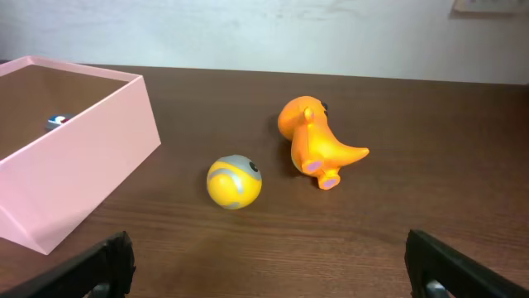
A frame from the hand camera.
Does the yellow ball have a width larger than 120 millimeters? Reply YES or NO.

NO

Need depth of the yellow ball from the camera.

277 millimeters, roughly.

